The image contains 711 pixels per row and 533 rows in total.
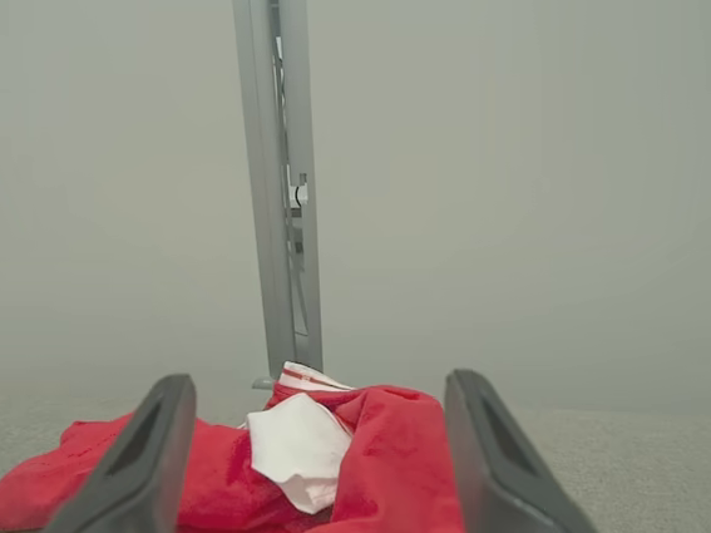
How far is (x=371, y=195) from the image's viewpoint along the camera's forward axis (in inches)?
28.11

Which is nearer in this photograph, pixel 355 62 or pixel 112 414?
pixel 112 414

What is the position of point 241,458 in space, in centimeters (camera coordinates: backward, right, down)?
(-31.0, -6.0, 10.0)

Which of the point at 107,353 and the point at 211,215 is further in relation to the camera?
the point at 107,353

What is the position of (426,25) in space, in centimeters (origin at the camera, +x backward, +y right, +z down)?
(-65.8, 6.9, -23.9)

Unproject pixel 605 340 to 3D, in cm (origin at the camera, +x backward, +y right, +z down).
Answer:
(-70.6, 27.6, 8.4)

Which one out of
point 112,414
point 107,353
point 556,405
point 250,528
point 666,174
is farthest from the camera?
point 107,353

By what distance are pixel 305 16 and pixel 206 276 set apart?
316 millimetres

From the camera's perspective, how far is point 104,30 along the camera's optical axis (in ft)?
2.322

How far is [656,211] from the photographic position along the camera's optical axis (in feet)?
2.169

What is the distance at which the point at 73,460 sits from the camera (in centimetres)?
31.7

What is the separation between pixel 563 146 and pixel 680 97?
111mm

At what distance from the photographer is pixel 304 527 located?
0.962 feet

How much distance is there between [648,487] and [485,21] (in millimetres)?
468

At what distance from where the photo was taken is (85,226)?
776 millimetres

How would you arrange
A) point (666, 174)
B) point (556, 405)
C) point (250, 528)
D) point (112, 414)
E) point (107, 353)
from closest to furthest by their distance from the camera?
1. point (250, 528)
2. point (112, 414)
3. point (666, 174)
4. point (556, 405)
5. point (107, 353)

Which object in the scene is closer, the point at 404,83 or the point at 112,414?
the point at 112,414

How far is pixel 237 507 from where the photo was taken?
0.291 m

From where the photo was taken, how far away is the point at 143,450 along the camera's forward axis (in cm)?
8.3

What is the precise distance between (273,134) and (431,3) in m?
0.210

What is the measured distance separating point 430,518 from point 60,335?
2.316 feet

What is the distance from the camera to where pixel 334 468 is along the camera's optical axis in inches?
11.25

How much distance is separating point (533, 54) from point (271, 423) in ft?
1.606
